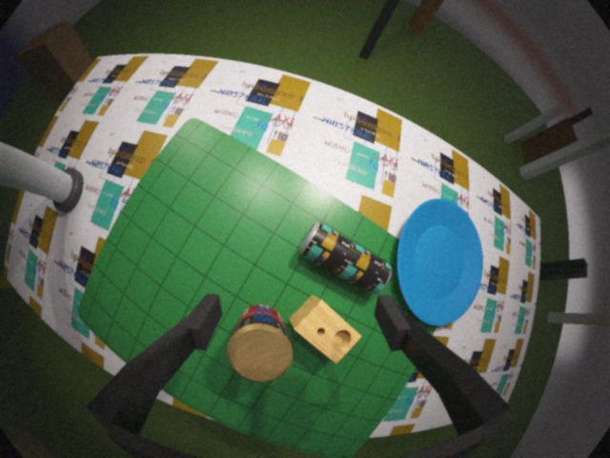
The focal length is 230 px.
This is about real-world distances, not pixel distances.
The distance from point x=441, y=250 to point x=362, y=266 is 21 centimetres.
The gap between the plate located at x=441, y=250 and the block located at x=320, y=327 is 10 centimetres.
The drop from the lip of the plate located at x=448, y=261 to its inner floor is 2 centimetres.
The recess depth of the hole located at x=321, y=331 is 2 centimetres.
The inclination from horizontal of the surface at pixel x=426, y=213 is 23 deg.
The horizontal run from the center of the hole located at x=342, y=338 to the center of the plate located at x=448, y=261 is 25 centimetres.
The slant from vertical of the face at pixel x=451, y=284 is 90 deg.
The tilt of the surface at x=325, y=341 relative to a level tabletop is 1 deg.
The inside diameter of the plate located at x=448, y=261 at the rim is 24 centimetres.
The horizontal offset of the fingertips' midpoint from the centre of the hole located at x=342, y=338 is 11 centimetres.
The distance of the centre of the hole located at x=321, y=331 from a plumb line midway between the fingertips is 8 centimetres.
